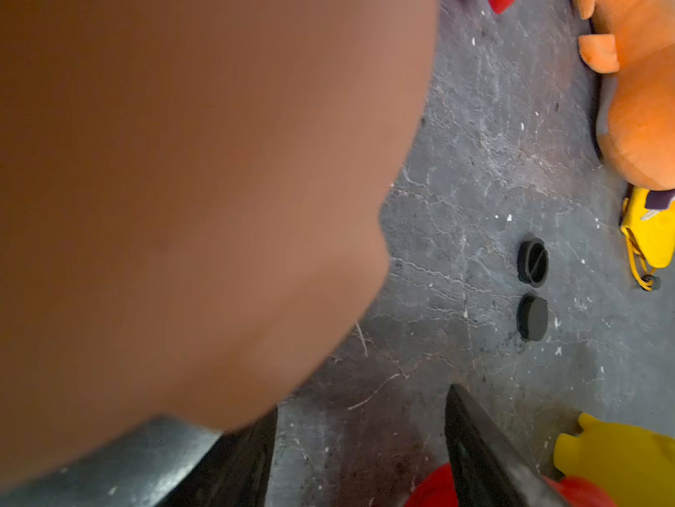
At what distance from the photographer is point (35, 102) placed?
8.2cm

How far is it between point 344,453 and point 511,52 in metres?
0.26

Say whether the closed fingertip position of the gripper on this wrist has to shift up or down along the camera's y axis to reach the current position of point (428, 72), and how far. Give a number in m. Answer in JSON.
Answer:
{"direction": "up", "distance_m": 0.142}

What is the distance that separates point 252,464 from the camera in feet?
0.24

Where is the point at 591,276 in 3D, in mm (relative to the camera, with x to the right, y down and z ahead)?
(263, 22, 272)

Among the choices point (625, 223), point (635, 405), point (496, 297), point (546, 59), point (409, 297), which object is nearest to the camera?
point (409, 297)

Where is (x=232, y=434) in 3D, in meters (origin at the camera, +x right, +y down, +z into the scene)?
(-0.026, 0.043, 0.077)

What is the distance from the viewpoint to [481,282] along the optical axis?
0.18m

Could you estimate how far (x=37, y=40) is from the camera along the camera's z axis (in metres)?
0.08

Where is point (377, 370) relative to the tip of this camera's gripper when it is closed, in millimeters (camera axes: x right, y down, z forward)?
(12, 7, 46)

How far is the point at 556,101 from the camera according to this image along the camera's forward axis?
0.23 m

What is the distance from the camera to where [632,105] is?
22.5 cm

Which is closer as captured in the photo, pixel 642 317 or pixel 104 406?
pixel 104 406

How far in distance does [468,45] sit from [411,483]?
24.4 centimetres

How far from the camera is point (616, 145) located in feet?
0.80

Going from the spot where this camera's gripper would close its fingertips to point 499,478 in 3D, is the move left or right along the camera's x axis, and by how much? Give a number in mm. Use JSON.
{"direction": "right", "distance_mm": 27}

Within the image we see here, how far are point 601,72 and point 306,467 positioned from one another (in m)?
0.42

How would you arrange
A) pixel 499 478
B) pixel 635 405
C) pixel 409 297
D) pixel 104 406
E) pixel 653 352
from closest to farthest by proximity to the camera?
pixel 499 478 < pixel 104 406 < pixel 409 297 < pixel 635 405 < pixel 653 352

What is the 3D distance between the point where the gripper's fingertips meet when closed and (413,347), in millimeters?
67

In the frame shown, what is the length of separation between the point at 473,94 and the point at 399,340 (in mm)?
150

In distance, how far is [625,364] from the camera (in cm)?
33.3

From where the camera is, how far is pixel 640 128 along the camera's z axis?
22.4cm

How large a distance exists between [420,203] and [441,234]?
2.4cm

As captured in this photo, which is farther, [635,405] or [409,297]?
[635,405]

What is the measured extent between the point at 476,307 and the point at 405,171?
0.324 ft

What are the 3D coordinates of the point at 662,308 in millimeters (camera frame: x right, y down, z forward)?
(524, 83, 416)

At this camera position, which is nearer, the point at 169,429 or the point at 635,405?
the point at 169,429
